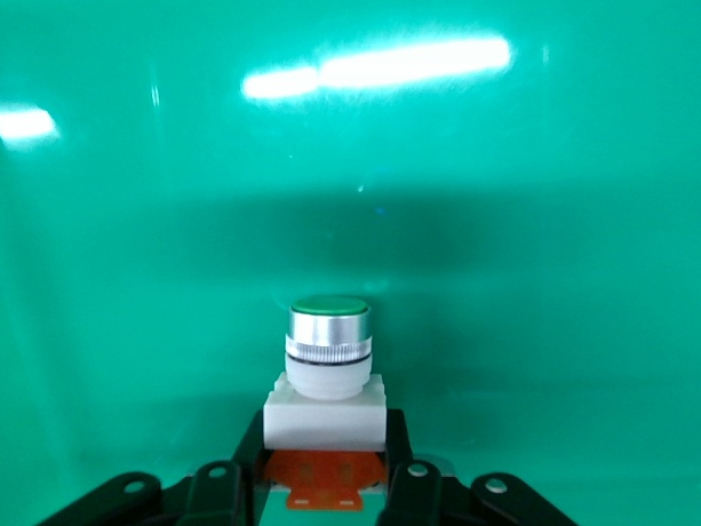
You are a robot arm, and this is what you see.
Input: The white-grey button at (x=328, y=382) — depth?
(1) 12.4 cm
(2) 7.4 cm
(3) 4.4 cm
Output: 1
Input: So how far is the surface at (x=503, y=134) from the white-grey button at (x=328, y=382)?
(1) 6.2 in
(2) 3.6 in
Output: 2
